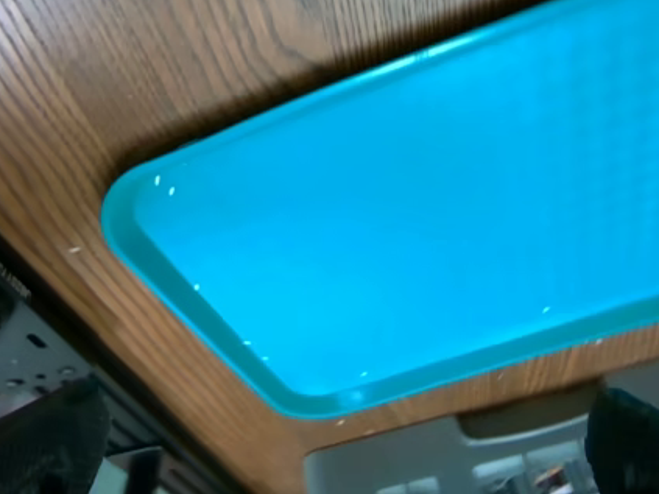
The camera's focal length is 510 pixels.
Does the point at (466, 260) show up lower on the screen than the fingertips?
no

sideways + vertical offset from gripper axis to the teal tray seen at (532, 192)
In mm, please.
right by 114, then down by 47

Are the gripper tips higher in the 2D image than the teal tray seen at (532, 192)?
no

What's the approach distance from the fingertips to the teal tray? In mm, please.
222

